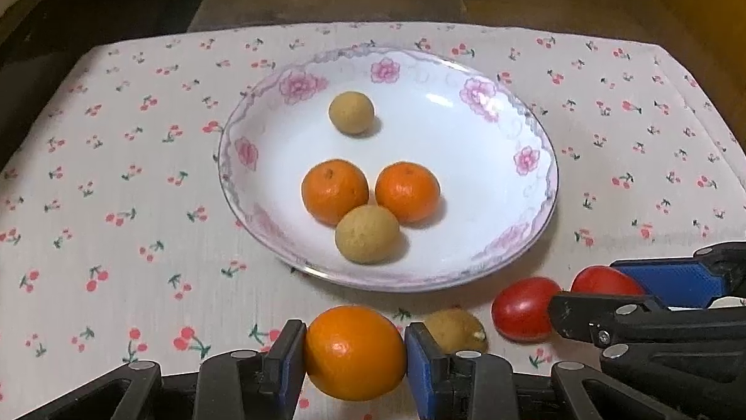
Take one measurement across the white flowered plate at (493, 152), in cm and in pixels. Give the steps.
Real span: about 18.2 cm
Edges: (217, 152), (557, 188)
Span in the image = sqrt((557 - 217)^2 + (188 - 152)^2) = 342 px
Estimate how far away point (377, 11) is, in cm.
42.6
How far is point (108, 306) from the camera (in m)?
0.219
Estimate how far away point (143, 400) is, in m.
0.080
